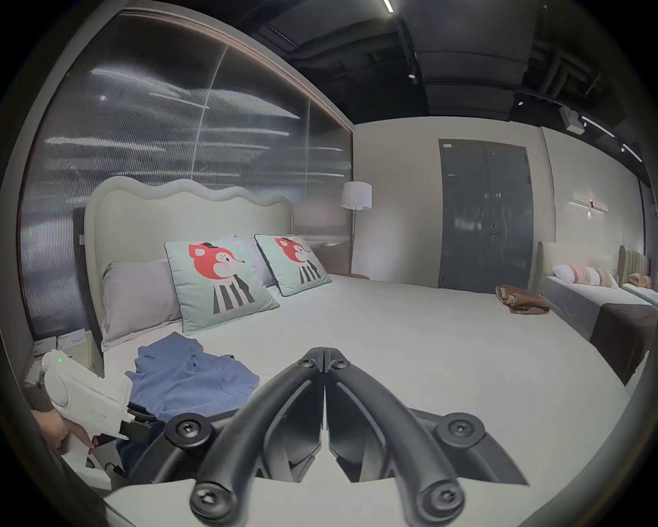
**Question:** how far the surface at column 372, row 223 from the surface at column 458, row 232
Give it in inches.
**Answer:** About 50.8 inches

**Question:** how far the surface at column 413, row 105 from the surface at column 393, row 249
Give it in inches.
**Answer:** About 94.9 inches

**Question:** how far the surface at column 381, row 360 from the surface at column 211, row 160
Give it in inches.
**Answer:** About 56.4 inches

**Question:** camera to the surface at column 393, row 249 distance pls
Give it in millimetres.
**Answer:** About 2784 millimetres

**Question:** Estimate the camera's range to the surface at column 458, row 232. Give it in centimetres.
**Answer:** About 230.8 centimetres

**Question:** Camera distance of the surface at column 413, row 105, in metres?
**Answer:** About 2.250 metres

